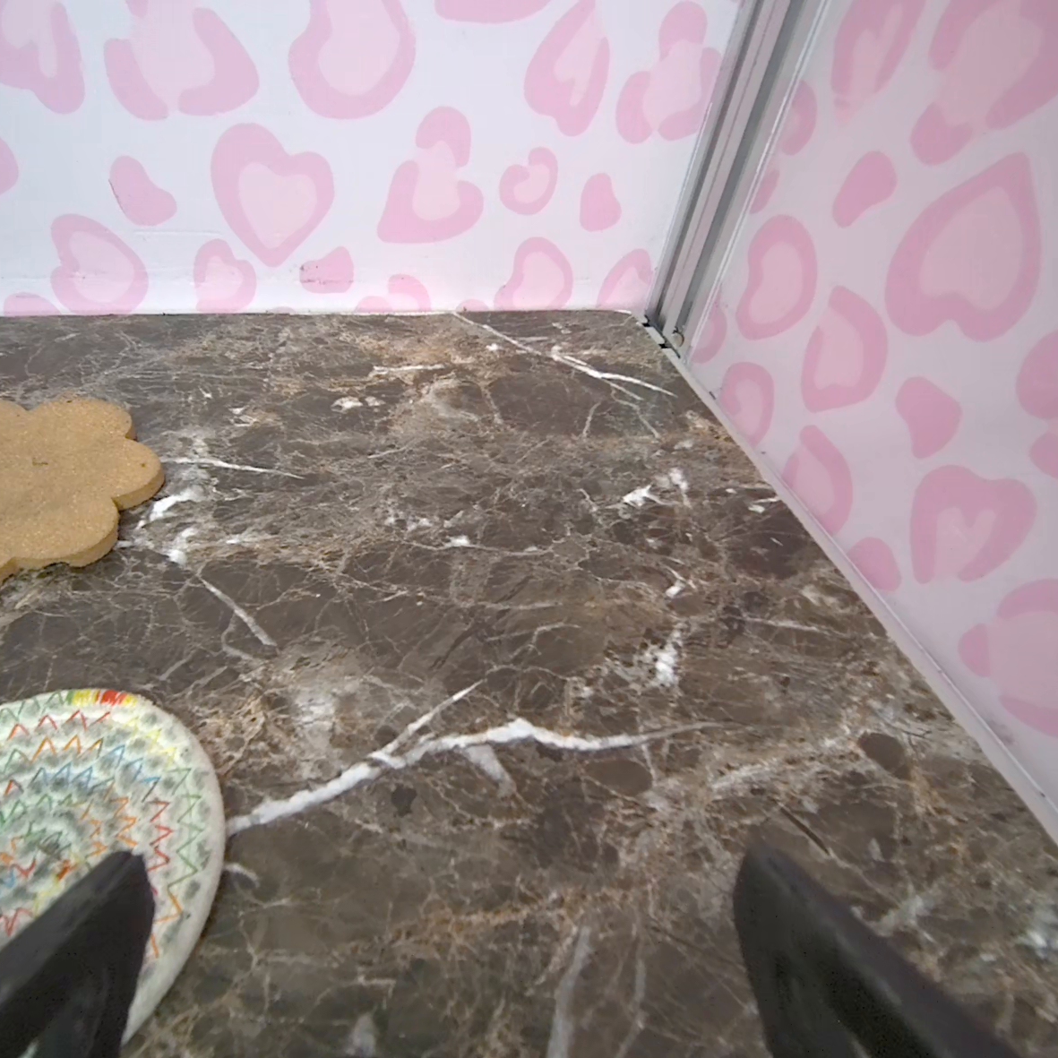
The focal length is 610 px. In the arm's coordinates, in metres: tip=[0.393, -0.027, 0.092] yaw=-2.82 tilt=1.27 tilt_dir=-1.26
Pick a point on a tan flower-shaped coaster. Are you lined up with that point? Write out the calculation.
Tan flower-shaped coaster: pixel (0, 486)
Where the gripper would land if lowered vertically: (414, 1006)
Gap right in the image ≈ -0.180 m
Gap up in the image ≈ 0.168 m
Image right, in the arm's axes = (cos(yaw), sin(yaw)) = (cos(-2.82), sin(-2.82)) = (-0.949, -0.316)
Image up, in the arm's axes = (-sin(yaw), cos(yaw)) = (0.316, -0.949)
Move = gap right × image right + gap up × image up = -0.180 × (-0.949, -0.316) + 0.168 × (0.316, -0.949) = (0.224, -0.103) m
Goal = tip + move = (0.393, -0.027) + (0.224, -0.103) = (0.617, -0.130) m
Length of the move = √(0.224² + (-0.103)²) = 0.247 m
Lined up (within 0.02 m)? 0.247 ≥ 0.02, so no
